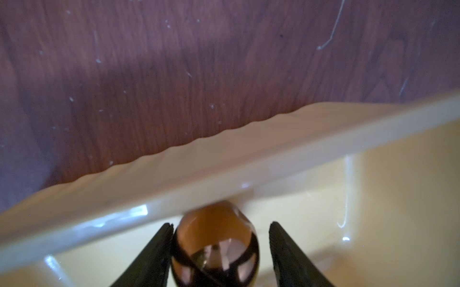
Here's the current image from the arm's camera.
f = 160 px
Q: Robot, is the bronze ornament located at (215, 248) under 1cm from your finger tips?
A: No
